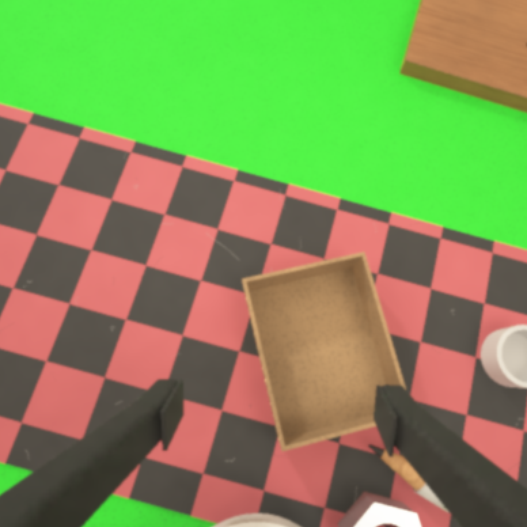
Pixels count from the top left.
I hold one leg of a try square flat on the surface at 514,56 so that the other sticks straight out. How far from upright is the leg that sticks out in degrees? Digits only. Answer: 0
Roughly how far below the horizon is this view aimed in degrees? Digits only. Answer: 73
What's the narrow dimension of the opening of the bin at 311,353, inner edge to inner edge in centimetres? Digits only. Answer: 7
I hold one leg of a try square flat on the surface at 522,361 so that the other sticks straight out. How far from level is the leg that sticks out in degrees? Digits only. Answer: 90
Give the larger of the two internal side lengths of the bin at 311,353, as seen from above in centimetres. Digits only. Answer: 9
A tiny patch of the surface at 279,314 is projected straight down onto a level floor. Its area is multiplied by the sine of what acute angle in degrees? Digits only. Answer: 90
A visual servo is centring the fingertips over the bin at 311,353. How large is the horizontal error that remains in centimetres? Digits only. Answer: 4
